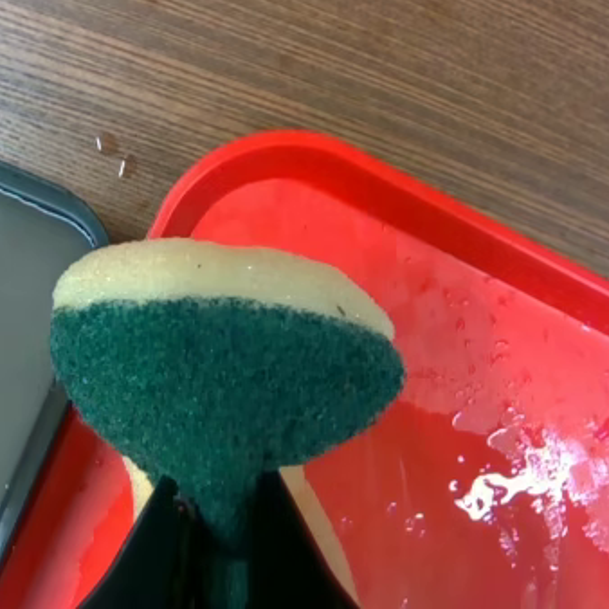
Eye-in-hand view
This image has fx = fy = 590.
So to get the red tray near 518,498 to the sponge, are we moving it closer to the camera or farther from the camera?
closer

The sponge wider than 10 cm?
no

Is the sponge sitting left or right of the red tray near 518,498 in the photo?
left

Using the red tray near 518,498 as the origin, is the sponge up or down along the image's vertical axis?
up

